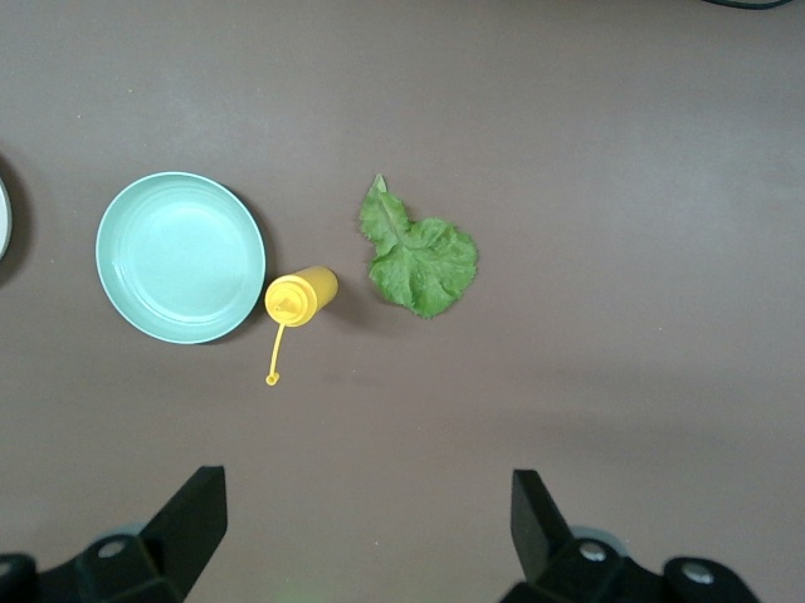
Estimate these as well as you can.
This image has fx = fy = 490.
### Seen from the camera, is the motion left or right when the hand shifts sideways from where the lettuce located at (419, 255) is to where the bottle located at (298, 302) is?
left

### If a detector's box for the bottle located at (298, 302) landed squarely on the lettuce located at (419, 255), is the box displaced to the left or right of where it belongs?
right

